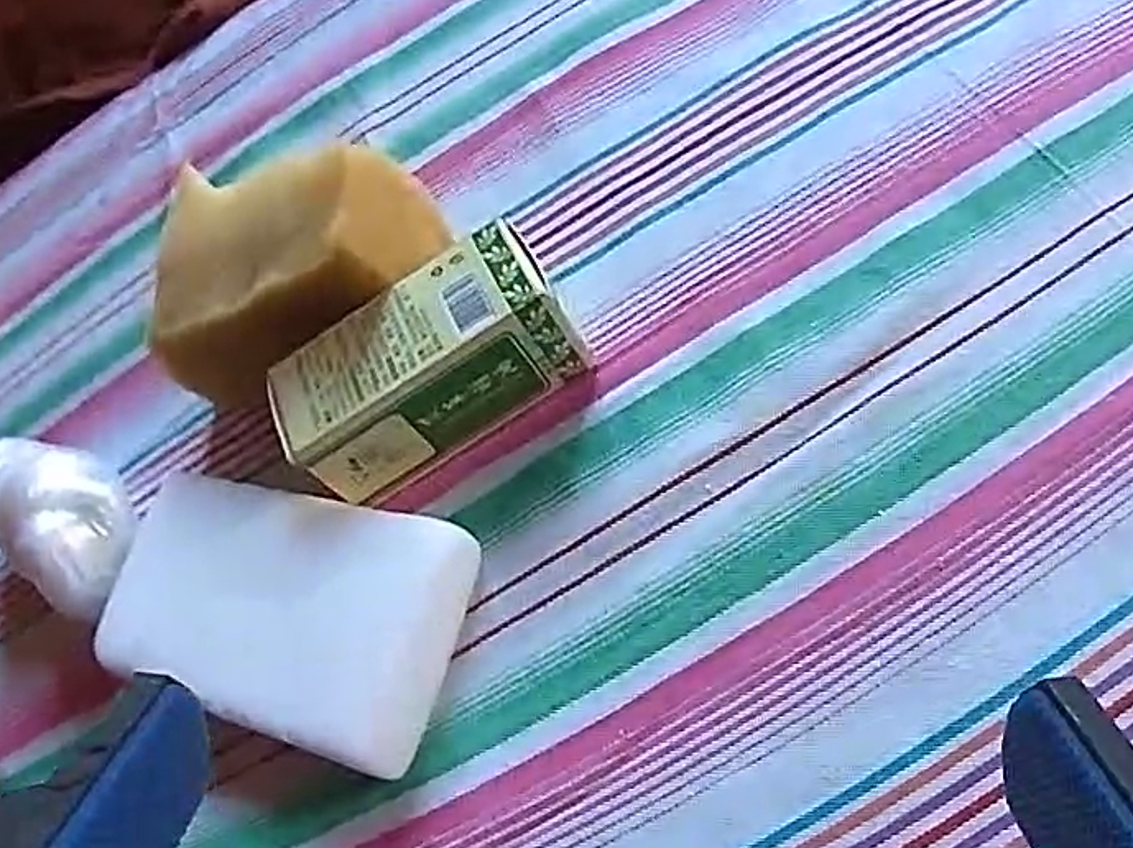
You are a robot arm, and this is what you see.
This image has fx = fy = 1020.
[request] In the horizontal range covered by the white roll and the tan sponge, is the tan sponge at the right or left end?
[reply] Right
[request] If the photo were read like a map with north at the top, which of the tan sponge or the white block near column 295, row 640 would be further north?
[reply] The tan sponge
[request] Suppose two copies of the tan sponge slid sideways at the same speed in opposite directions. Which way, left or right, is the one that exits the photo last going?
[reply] Right
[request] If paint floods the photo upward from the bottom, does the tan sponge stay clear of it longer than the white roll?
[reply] Yes
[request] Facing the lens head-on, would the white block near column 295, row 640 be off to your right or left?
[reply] Right
